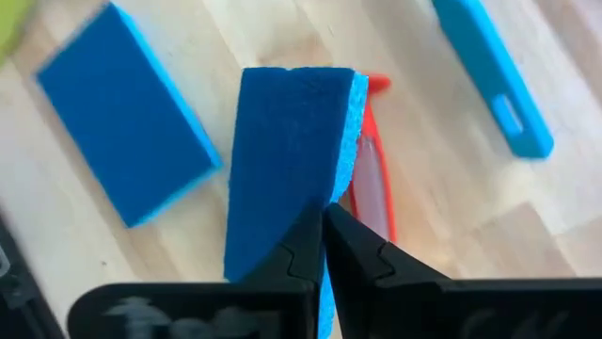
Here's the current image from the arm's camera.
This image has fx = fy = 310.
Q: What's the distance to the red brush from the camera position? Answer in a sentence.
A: It's 15.2 centimetres away.
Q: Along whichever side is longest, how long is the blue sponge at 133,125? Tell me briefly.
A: Roughly 10.4 centimetres.
